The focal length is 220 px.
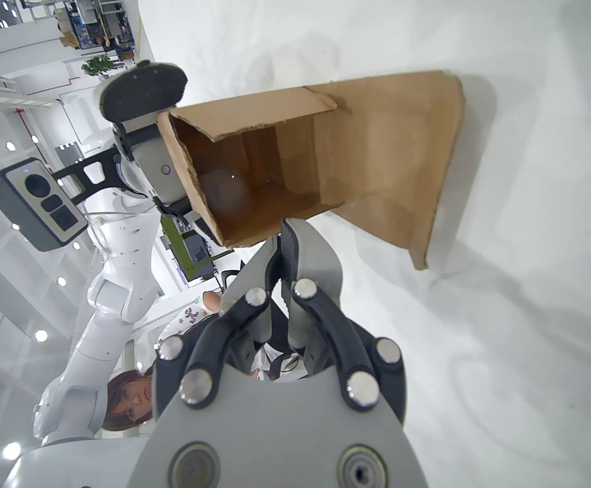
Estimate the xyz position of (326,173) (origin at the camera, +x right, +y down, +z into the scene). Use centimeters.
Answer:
(2.3, -3.6, 13.9)

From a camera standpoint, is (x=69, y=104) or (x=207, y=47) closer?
(x=207, y=47)

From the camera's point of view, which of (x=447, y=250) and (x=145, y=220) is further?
(x=145, y=220)

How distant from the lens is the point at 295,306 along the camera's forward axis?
0.081 meters

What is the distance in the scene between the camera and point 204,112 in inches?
3.64

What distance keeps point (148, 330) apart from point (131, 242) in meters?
5.879

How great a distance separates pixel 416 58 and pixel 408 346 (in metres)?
0.166

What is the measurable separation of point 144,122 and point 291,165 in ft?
0.377

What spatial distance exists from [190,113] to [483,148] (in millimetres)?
111

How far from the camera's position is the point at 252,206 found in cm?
16.0

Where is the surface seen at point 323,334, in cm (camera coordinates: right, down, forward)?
(1.1, 3.4, 7.0)

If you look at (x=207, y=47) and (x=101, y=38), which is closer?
(x=207, y=47)

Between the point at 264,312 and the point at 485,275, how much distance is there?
0.090 metres

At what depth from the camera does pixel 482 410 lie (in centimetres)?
11.0

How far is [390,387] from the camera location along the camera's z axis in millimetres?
58

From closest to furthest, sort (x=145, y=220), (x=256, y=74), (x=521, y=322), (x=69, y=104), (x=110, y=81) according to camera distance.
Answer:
(x=521, y=322) < (x=110, y=81) < (x=256, y=74) < (x=145, y=220) < (x=69, y=104)

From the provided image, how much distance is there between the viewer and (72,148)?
5.049 metres

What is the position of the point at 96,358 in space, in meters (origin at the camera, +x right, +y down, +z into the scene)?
(-0.407, 0.272, 0.427)

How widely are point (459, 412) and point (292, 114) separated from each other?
0.677ft

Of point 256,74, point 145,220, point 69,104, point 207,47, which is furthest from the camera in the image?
point 69,104

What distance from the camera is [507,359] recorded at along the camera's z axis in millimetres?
88

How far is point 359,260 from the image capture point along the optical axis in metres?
0.156

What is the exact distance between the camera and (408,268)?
120mm
